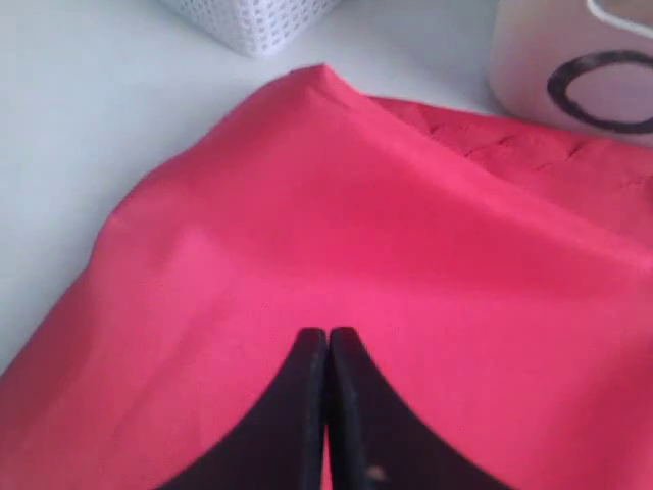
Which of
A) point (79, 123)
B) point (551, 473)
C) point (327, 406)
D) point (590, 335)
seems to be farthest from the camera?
point (79, 123)

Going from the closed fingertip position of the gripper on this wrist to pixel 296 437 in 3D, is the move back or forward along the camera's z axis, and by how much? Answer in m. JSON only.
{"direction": "back", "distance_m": 0.047}

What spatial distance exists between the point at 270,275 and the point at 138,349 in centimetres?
7.1

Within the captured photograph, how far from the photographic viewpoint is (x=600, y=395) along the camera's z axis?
23.0 cm

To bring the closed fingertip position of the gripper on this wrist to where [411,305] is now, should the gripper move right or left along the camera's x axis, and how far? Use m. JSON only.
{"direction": "right", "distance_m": 0.042}

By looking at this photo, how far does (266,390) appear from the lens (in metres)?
0.09

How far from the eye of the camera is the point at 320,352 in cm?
10.1

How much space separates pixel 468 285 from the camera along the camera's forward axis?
255 mm

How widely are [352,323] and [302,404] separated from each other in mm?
168

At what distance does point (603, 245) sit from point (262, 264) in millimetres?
170

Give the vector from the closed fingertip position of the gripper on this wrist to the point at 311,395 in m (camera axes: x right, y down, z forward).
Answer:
(-0.004, -0.005, -0.034)

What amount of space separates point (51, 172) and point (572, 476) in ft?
1.04

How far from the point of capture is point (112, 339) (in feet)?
0.78

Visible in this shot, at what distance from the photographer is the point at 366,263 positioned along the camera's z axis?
10.16 inches

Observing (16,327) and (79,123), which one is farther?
(79,123)

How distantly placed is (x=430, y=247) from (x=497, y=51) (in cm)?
12.2

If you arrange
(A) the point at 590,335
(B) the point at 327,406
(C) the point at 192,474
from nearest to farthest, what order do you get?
(C) the point at 192,474, (B) the point at 327,406, (A) the point at 590,335

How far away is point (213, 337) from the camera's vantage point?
9.63 inches

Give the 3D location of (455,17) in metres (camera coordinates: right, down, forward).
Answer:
(0.093, -0.147, 0.360)

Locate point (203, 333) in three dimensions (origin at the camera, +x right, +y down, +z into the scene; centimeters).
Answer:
(-5.9, 5.3, 24.5)

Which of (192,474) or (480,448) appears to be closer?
(192,474)

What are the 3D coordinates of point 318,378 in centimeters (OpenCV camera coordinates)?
(-0.1, 2.8, 9.2)

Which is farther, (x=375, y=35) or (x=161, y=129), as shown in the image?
(x=375, y=35)

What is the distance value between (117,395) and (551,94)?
0.875ft

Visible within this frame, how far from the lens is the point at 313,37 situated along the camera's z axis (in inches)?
14.06

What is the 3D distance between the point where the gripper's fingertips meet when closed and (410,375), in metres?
0.13

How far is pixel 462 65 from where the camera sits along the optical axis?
337 mm
